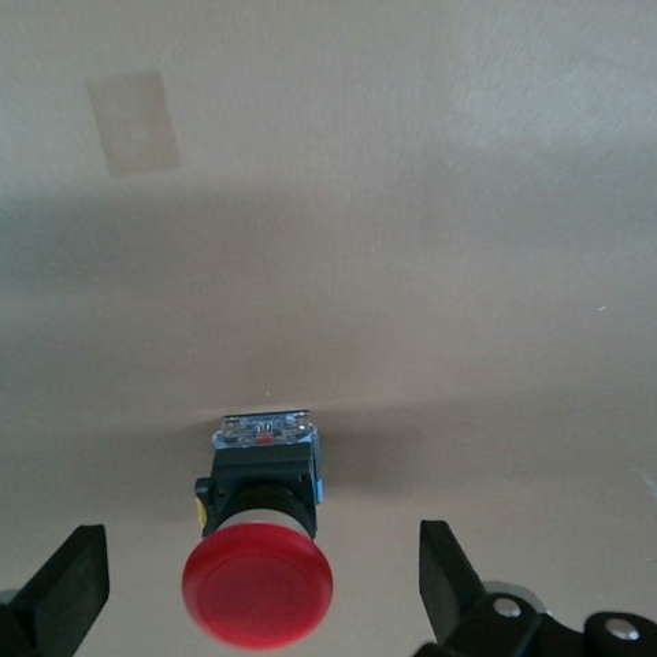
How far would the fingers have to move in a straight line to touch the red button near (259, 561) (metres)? 0.032 m.
